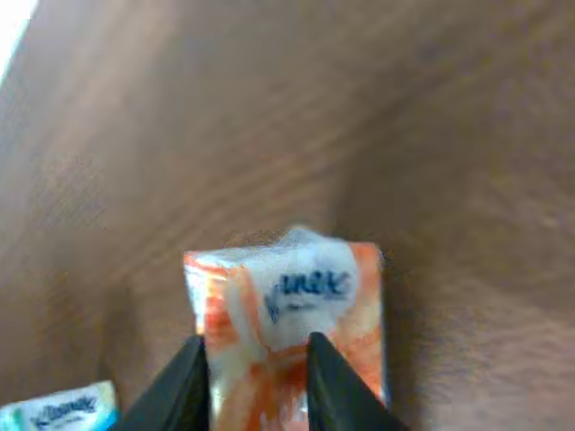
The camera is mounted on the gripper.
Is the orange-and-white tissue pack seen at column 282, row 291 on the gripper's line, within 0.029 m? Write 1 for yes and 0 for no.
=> 1
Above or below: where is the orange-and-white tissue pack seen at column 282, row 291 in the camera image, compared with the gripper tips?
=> above
